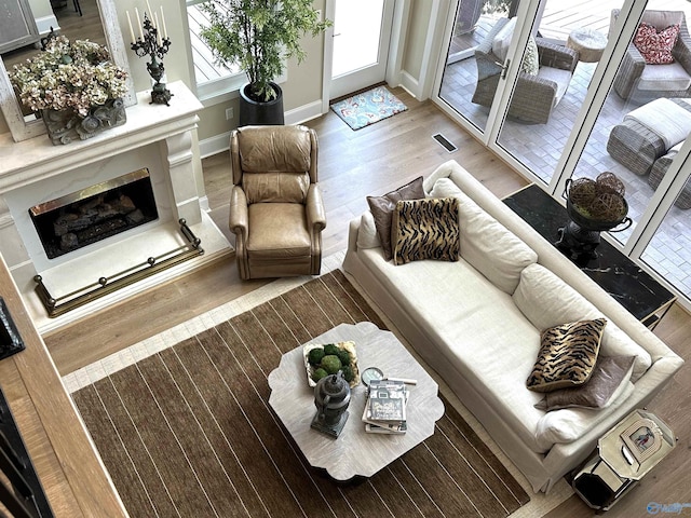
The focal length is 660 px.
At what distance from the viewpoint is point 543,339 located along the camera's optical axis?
14.1 feet

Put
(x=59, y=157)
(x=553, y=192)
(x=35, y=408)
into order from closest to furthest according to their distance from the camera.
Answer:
1. (x=35, y=408)
2. (x=59, y=157)
3. (x=553, y=192)

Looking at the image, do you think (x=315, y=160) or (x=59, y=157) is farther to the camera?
(x=315, y=160)

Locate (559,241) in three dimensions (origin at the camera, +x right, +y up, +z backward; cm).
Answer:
(155, 13, -473)

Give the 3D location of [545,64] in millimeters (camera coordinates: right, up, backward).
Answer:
(1678, 1633, -5492)

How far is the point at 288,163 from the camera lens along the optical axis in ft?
16.5

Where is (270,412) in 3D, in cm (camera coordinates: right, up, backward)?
(-50, -103, -438)

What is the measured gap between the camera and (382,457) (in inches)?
148

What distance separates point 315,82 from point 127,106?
2.19m

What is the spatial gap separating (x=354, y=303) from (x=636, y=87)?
2.65 metres

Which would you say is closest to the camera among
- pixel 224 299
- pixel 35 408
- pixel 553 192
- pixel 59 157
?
pixel 35 408

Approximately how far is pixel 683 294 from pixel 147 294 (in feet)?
13.7

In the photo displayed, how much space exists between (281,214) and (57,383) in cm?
311

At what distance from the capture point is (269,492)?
4020 mm

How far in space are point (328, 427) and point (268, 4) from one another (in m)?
3.10

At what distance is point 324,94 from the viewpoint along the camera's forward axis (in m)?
6.36

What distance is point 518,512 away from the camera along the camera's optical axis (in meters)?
4.06

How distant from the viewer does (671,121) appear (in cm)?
475

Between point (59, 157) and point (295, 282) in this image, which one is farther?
point (295, 282)

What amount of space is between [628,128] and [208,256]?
11.2ft

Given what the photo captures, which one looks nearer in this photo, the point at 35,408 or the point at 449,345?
the point at 35,408

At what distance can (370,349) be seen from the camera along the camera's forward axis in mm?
4207

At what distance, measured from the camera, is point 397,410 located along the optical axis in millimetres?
3828
